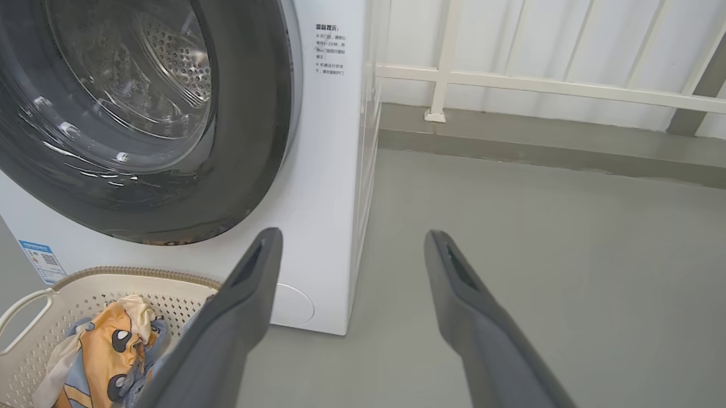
checking depth order, pixel (465, 228) or pixel (165, 284) nearer the camera?

Pixel (165, 284).

Need the closer of pixel (53, 225) and pixel (405, 164) to the camera.

Pixel (53, 225).

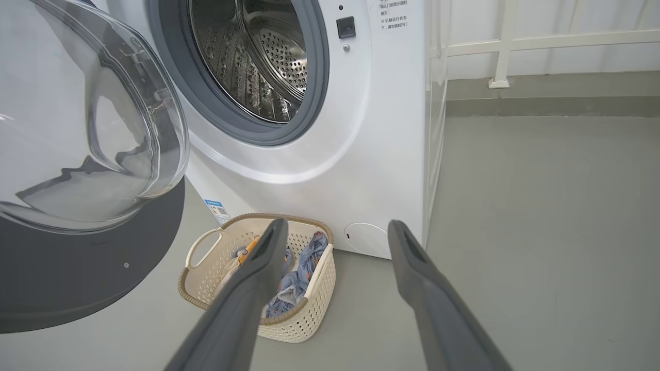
checking depth order, pixel (447, 220) or pixel (417, 101) nearer the camera?

Pixel (417, 101).

Need the closer of pixel (229, 242) and pixel (582, 121) to the camera.

Pixel (229, 242).

